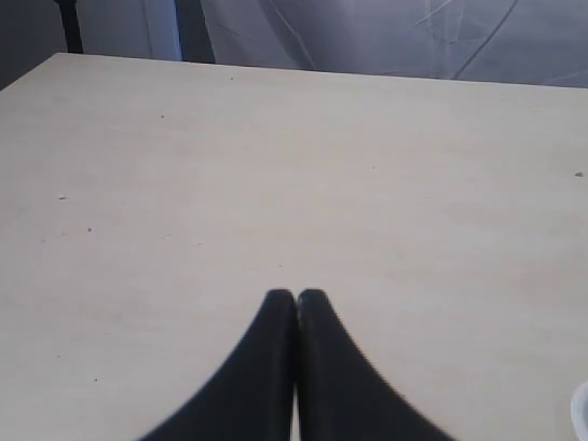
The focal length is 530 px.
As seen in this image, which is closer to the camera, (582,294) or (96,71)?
(582,294)

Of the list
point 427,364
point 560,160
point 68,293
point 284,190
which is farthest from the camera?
point 560,160

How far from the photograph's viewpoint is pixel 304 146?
0.51 metres

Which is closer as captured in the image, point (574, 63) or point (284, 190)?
point (284, 190)

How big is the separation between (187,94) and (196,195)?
0.657 ft

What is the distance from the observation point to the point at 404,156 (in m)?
0.49

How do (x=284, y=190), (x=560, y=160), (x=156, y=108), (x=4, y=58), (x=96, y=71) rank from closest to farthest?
(x=284, y=190) < (x=560, y=160) < (x=156, y=108) < (x=96, y=71) < (x=4, y=58)

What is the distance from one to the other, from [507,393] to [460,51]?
581 millimetres

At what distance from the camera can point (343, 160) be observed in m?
0.49

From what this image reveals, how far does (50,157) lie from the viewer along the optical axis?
0.48 m

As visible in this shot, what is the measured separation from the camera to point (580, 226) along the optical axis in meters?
0.42

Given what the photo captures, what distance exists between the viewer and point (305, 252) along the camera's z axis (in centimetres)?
38.8

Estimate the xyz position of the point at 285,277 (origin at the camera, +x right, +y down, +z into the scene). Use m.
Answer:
(-0.006, 0.039, 0.368)

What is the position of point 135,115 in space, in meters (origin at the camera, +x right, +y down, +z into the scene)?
(-0.166, -0.109, 0.550)

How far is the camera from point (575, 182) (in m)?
0.46

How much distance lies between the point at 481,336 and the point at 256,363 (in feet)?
0.91

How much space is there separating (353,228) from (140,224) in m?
0.16

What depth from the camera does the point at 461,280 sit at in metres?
0.37

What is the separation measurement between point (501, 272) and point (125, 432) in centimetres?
25.9

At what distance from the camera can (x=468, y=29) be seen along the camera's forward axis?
2.412ft

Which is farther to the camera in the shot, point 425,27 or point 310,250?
point 425,27

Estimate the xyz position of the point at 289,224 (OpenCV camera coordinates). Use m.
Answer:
(-0.003, 0.003, 0.413)

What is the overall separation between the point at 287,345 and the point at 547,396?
0.26 metres
